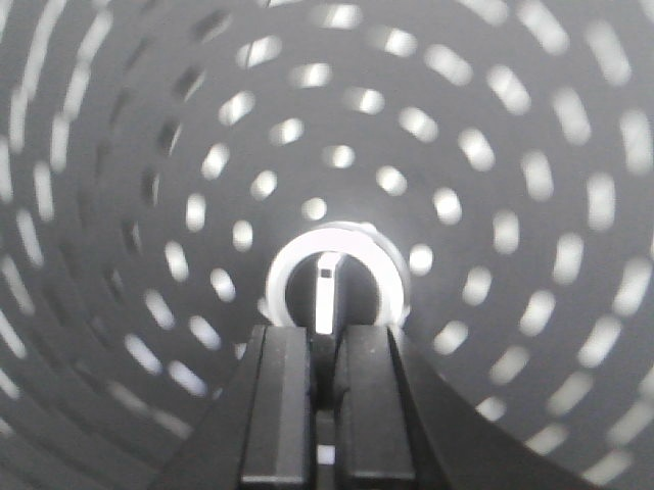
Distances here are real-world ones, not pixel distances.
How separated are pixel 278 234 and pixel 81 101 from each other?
67mm

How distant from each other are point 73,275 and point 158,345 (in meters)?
0.034

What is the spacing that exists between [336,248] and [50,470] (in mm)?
129

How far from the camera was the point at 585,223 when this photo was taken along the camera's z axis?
0.129 meters

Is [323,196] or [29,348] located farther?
[29,348]

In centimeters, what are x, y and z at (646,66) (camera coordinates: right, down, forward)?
(7.6, -3.8, 11.9)

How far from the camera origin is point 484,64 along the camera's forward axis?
0.411ft

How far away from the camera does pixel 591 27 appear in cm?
11.9

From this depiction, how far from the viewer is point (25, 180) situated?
0.498 feet

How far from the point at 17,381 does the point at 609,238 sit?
0.182 m

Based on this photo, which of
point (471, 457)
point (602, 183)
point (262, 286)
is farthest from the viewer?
point (262, 286)

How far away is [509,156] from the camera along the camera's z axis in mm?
129

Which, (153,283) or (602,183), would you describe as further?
(153,283)

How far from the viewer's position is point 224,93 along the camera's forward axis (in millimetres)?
138

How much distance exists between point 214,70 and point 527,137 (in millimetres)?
84

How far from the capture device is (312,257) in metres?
0.128

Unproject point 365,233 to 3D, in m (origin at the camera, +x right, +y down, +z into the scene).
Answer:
(0.011, 0.001, 0.133)

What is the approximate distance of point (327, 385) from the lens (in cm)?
10.9

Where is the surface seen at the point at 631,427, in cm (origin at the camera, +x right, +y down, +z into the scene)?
(8.2, 5.4, 13.7)

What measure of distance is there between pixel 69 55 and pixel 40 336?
0.087 meters

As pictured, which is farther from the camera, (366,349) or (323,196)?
(323,196)

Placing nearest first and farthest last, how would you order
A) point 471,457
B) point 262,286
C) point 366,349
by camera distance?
point 471,457
point 366,349
point 262,286

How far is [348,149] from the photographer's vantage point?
137 millimetres
